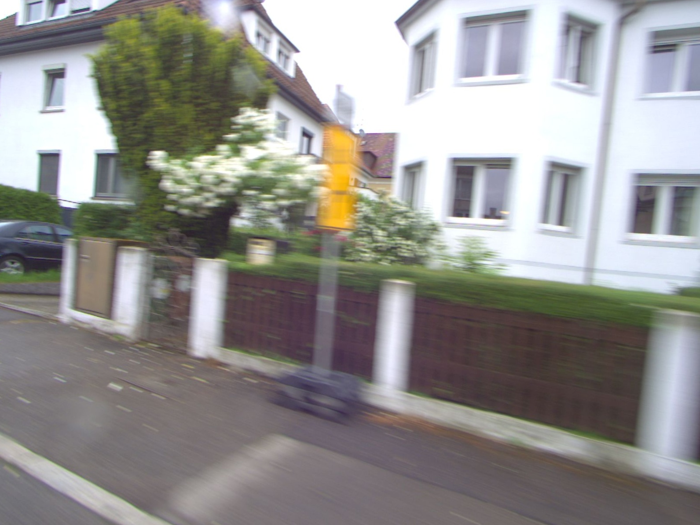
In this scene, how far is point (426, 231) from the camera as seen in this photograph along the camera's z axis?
9.99m

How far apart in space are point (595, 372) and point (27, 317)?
778cm

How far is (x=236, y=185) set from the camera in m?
5.69

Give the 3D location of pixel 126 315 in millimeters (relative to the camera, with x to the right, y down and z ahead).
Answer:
(-3056, 700, 5808)

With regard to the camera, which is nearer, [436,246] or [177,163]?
[177,163]

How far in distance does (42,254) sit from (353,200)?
941 cm

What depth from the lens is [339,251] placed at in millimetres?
6370

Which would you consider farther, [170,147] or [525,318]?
[170,147]

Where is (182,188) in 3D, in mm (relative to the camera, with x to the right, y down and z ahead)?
(-2118, -896, 5441)

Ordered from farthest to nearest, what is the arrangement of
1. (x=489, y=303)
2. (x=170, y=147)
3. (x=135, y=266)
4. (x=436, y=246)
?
1. (x=436, y=246)
2. (x=170, y=147)
3. (x=135, y=266)
4. (x=489, y=303)

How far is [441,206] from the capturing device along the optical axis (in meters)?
10.1

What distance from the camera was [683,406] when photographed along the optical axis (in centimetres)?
329

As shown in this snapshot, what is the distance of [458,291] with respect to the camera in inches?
159

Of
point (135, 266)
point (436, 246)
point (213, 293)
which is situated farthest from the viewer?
point (436, 246)

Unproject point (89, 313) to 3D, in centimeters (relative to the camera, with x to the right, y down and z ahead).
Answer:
(-374, 70, 611)

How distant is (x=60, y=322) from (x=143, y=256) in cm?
196

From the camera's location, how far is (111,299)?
19.5 ft

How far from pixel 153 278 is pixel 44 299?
5.21 meters

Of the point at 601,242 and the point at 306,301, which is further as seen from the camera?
the point at 601,242

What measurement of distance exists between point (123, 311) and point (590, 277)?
975cm

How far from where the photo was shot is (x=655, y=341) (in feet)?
11.1

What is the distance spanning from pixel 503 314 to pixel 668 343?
118 centimetres

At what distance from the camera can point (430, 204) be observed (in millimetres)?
10200
